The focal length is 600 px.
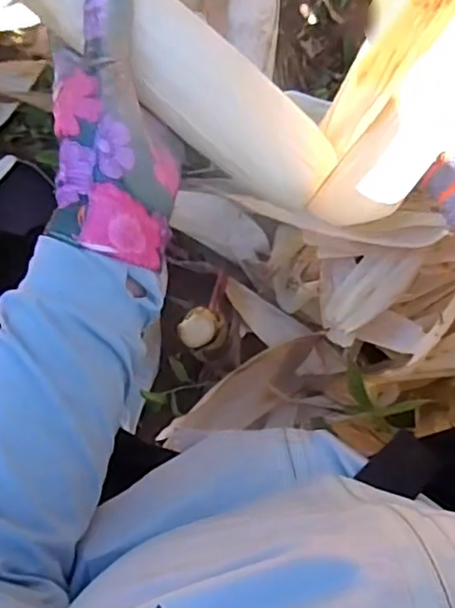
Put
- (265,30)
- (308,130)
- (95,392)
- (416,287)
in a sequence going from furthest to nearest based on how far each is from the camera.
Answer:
(265,30) → (416,287) → (308,130) → (95,392)

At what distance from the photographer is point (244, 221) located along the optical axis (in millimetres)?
712

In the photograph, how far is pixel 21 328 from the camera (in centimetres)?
32.0

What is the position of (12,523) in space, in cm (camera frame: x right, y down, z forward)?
(-10.7, 11.1, 29.9)

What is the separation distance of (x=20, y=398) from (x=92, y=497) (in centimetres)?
7.2

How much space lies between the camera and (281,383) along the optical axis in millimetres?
629

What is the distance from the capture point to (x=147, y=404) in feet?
2.273

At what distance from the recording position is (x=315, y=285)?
640 millimetres

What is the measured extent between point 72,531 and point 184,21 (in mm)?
282

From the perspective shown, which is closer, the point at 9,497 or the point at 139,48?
the point at 9,497

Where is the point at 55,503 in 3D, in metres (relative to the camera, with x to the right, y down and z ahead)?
(-0.090, 0.106, 0.315)

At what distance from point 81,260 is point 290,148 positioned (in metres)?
0.143

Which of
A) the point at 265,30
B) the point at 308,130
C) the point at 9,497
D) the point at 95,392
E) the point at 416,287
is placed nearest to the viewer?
the point at 9,497

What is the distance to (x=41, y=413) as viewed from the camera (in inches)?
12.36

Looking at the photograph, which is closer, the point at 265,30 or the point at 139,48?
the point at 139,48

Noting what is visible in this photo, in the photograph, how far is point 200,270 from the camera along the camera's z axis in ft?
2.327

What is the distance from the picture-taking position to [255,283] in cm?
70.5

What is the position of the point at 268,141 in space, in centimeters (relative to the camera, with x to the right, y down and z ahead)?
(2.6, -9.5, 37.3)

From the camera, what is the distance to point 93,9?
32.4 cm

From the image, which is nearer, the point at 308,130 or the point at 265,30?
the point at 308,130

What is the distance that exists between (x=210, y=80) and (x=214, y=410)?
0.364 m

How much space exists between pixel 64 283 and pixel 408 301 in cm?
39.2

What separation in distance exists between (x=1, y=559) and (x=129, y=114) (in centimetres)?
23.5
